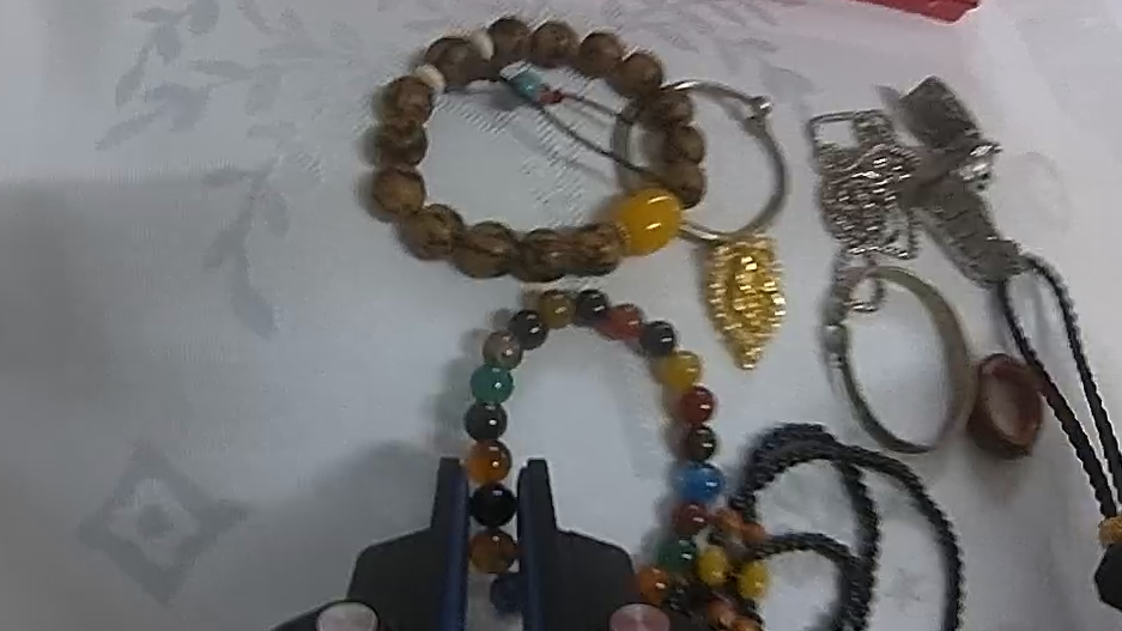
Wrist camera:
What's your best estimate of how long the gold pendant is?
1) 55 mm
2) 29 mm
2
